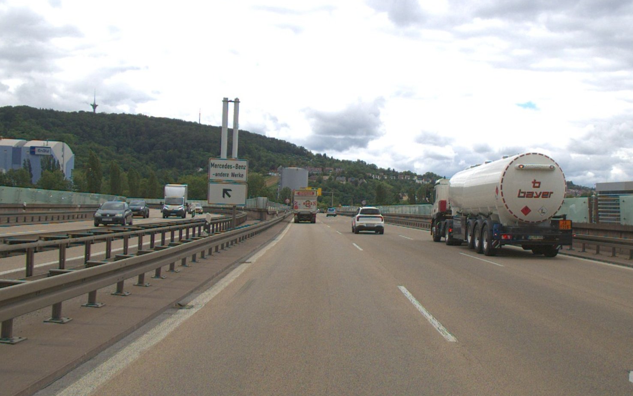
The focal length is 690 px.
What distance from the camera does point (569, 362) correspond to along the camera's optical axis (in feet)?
22.9

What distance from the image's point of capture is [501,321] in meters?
9.73

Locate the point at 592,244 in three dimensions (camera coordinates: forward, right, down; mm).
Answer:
(27448, 11162, 1803)

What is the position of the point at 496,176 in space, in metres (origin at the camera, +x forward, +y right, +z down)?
(23.44, 6.16, -0.69)

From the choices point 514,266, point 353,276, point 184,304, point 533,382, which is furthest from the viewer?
point 514,266

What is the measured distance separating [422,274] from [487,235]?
807 cm

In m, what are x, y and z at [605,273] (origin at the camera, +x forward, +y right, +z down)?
(17.32, 7.37, 1.82)

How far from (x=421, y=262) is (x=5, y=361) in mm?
14732

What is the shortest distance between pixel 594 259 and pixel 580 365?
16.8 m

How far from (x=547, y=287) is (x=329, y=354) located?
8110mm

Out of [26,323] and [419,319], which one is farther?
[419,319]

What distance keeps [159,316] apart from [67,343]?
238 cm

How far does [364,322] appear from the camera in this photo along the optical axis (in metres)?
9.55

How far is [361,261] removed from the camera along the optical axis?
19806 mm

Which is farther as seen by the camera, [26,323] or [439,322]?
[439,322]

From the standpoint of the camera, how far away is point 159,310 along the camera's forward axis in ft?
32.8

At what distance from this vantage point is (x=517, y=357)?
7.29 meters

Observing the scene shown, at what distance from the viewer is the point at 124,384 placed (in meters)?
6.05

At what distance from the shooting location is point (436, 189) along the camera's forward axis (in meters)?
35.2

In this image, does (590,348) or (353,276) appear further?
(353,276)

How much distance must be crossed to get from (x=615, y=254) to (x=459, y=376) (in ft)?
64.5

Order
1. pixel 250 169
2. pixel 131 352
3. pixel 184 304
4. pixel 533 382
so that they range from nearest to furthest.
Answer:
pixel 533 382, pixel 131 352, pixel 184 304, pixel 250 169

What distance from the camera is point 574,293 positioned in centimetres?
1312
